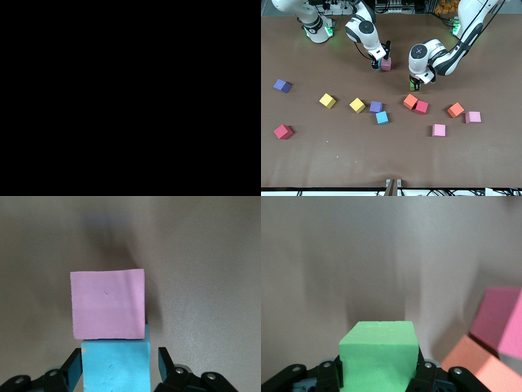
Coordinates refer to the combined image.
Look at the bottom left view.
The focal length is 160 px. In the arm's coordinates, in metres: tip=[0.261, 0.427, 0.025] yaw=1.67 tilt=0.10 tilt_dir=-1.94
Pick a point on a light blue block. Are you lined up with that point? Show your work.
Light blue block: at (116, 368)
Spot straight below the gripper: (121, 352)
Error right in the image ≈ 0.000 m
Error up in the image ≈ 0.000 m
Image right, in the arm's axes = (cos(yaw), sin(yaw)) = (cos(1.67), sin(1.67)) = (-0.099, 0.995)
Image up, in the arm's axes = (-sin(yaw), cos(yaw)) = (-0.995, -0.099)
Move = error right * image right + error up * image up = 0.000 * (-0.099, 0.995) + 0.000 * (-0.995, -0.099) = (0.000, 0.000) m
New position = tip + move = (0.261, 0.427) + (0.000, 0.000) = (0.261, 0.427) m
Length of the move = sqrt(0.000^2 + 0.000^2) = 0.000 m
Lined up (within 0.02 m)? 0.000 < 0.02, so yes
